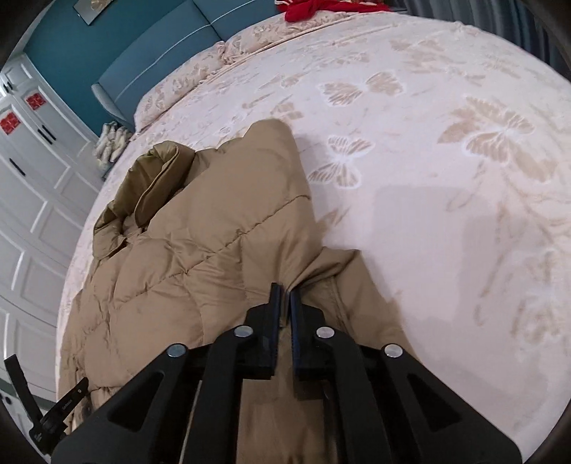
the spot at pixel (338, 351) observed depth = 2.6 in
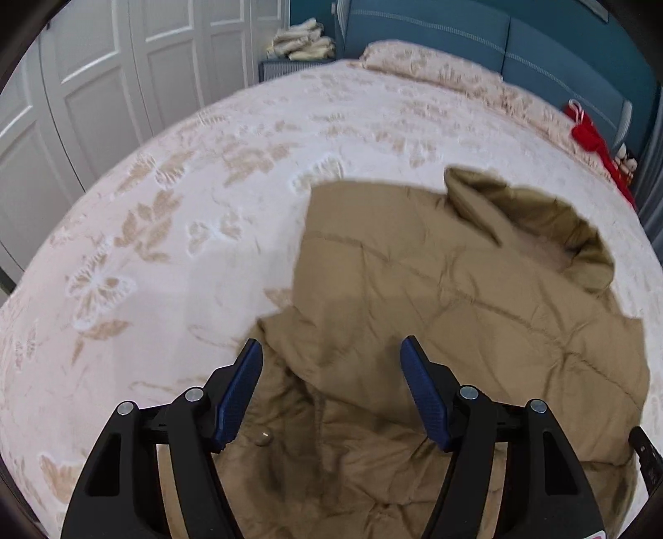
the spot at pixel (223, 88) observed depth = 41.3 in
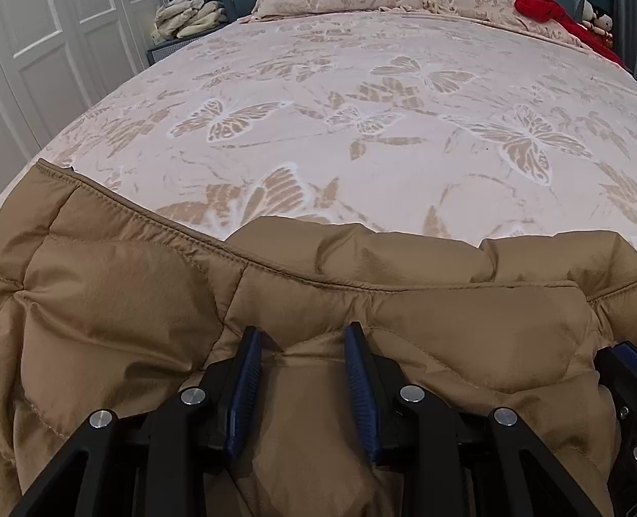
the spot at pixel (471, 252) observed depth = 4.9 in
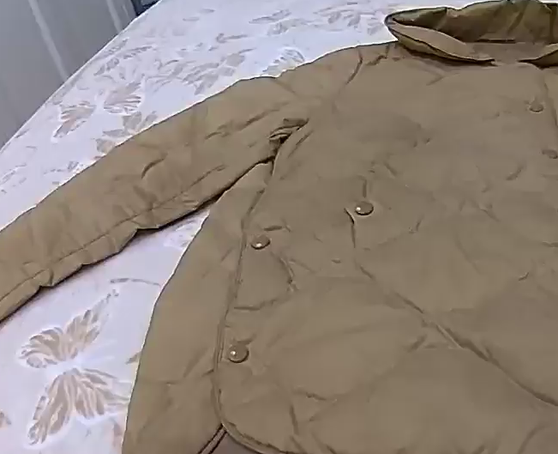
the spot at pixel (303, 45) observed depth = 28.7 in
